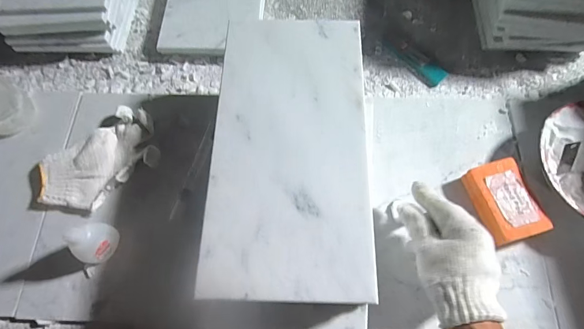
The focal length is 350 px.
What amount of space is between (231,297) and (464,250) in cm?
21.3

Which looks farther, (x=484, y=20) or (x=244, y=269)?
(x=484, y=20)

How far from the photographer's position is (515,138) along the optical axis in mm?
474

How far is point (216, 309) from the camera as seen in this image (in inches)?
13.28

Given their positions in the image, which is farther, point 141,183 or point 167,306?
point 141,183

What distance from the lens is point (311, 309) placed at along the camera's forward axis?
13.10 inches

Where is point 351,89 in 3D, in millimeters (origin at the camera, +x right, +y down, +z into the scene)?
(62, -78, 362)

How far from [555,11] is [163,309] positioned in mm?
623

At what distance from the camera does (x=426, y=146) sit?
0.470 meters

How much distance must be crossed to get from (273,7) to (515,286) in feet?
1.752

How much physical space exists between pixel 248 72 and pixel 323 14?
283 millimetres

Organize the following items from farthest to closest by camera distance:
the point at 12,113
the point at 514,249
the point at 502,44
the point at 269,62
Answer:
the point at 502,44 > the point at 12,113 > the point at 514,249 > the point at 269,62

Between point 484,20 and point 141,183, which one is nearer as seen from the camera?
point 141,183

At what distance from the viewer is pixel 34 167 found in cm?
45.8

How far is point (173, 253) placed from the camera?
0.408m

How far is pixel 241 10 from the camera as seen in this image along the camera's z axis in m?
0.544

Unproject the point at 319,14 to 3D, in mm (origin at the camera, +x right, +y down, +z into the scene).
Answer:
(46, -253, 584)

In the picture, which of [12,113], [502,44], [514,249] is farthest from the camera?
[502,44]

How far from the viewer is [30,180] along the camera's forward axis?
45.4cm

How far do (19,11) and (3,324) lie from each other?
414 millimetres

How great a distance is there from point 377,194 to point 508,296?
0.604ft

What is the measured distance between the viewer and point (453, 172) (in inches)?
17.92

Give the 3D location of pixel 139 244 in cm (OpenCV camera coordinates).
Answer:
(-18.3, 9.6, 41.7)
